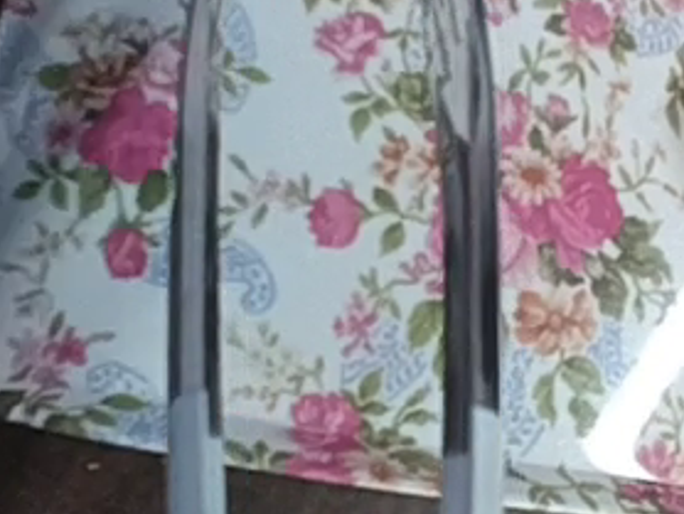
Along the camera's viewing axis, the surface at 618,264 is 0.226 m out.
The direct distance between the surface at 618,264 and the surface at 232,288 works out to 0.108 m.
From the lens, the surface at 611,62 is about 0.234 m away.
